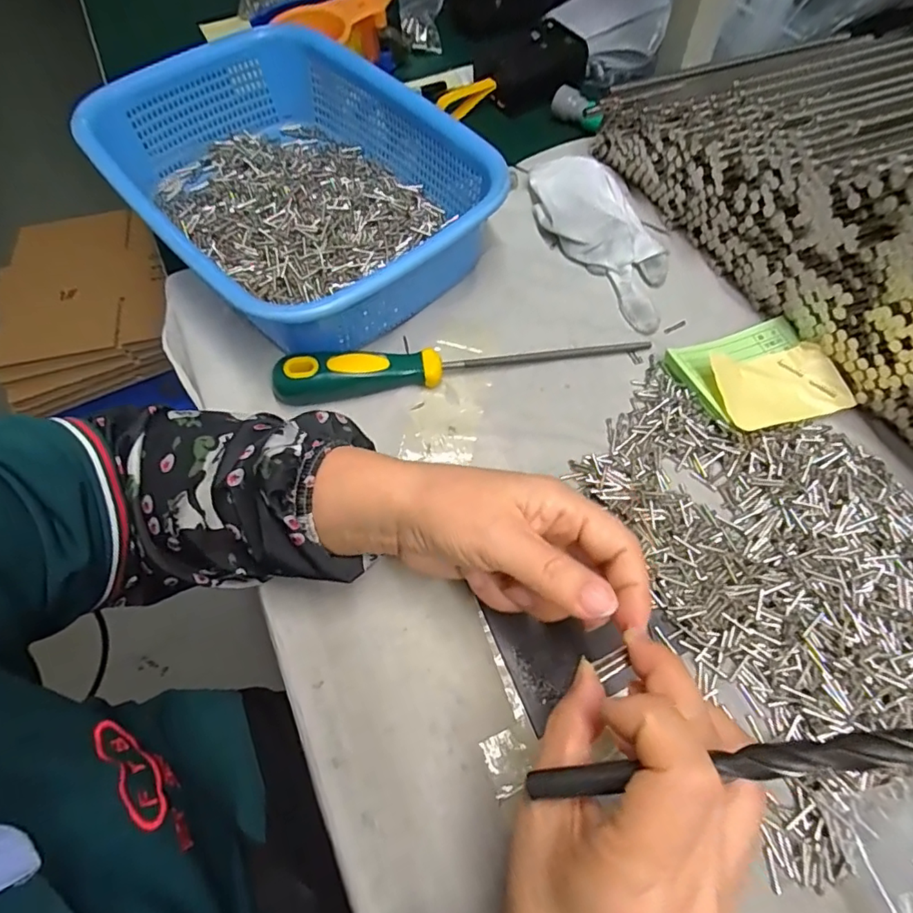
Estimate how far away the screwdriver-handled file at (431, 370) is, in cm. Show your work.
Edge pixels: (272, 375), (648, 349)
Actual size ≈ 24.9 cm
Size in the image = √((648 - 272)² + (375 - 349)²) = 377 px
Focal length ≈ 550 px
Depth = focal length × actual size / size in the image = 550 × 24.9 / 377 = 36.3 cm
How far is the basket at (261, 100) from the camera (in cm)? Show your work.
Edge pixels: (172, 58), (441, 296)
Actual size ≈ 26.8 cm
Size in the image = √((441 - 172)² + (296 - 58)²) = 359 px
Depth = focal length × actual size / size in the image = 550 × 26.8 / 359 = 41.1 cm
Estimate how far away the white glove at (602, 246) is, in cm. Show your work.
Edge pixels: (527, 177), (657, 312)
Actual size ≈ 14.3 cm
Size in the image = √((657 - 527)² + (312 - 177)²) = 187 px
Depth = focal length × actual size / size in the image = 550 × 14.3 / 187 = 42.1 cm
